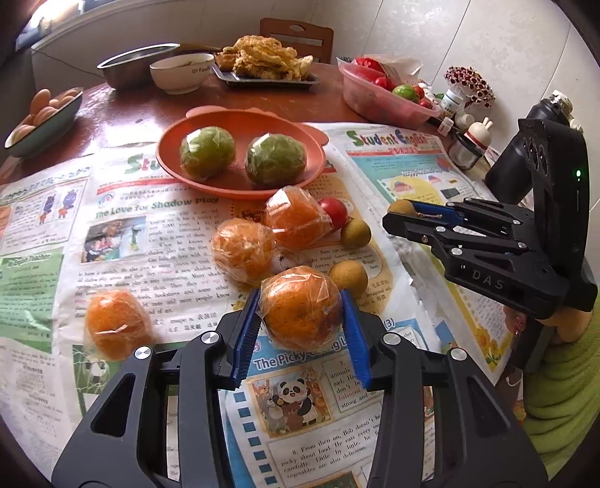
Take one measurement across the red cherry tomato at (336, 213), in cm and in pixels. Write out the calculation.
True size ~ 2.5 cm
Opposite edges: (327, 197), (343, 225)
Size in the image = sqrt((343 - 327)**2 + (225 - 197)**2) = 32 px
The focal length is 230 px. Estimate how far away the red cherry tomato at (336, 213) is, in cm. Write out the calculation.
Distance from the camera = focal length * true size / size in the image = 230 * 2.5 / 32 = 18.0 cm
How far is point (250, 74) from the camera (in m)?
0.38
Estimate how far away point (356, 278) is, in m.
0.14
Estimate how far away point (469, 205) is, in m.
0.16
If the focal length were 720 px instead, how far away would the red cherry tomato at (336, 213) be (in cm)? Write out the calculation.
Distance from the camera = focal length * true size / size in the image = 720 * 2.5 / 32 = 56.2 cm
